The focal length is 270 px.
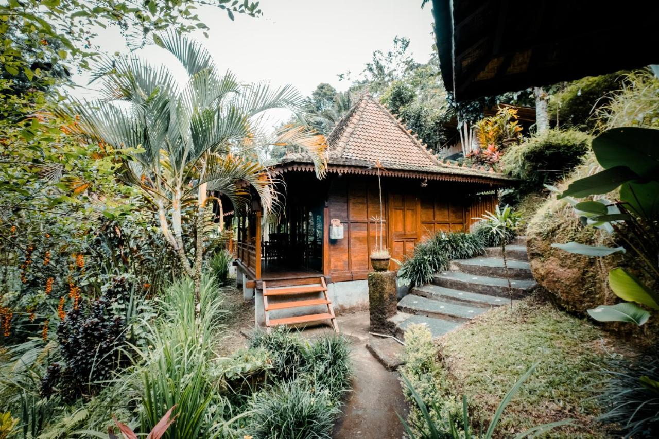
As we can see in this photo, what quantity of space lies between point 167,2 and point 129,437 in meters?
2.85

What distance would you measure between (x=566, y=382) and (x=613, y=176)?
1.88m

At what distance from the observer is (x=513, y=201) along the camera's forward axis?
9.41 meters

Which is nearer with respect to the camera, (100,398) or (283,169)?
(100,398)

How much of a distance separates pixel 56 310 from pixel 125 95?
10.3 feet

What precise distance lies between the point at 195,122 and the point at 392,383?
4.22 metres

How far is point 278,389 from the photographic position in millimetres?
3199

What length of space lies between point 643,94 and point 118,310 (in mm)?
7195

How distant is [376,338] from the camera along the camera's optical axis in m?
4.86

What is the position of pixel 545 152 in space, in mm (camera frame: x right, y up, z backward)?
(6388, 1995, -7863)

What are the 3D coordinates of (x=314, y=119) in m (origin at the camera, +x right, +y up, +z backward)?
(-0.24, 1.65, -4.38)

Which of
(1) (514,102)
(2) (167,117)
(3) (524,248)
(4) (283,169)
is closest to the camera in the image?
(2) (167,117)

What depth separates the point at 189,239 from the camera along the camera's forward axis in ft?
18.9

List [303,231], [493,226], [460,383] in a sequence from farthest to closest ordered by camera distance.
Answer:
[303,231] > [493,226] > [460,383]

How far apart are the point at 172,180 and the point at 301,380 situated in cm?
307

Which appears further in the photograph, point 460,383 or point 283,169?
point 283,169

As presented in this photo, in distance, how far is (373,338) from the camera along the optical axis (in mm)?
4836

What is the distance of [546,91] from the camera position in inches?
343

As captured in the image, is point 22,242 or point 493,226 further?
point 493,226

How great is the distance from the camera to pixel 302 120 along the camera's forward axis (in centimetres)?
417

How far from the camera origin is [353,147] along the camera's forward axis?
297 inches

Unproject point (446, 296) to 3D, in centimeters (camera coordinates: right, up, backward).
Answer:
(237, -155, -539)

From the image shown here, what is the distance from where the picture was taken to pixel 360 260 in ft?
22.9
